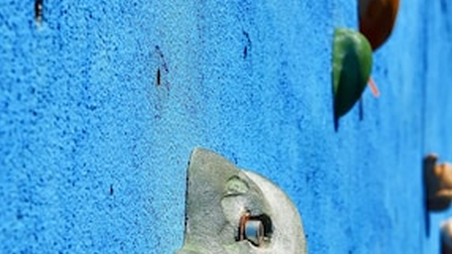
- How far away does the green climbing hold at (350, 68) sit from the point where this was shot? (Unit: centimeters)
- 206.7 centimeters
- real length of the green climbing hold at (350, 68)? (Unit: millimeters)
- 90 millimeters
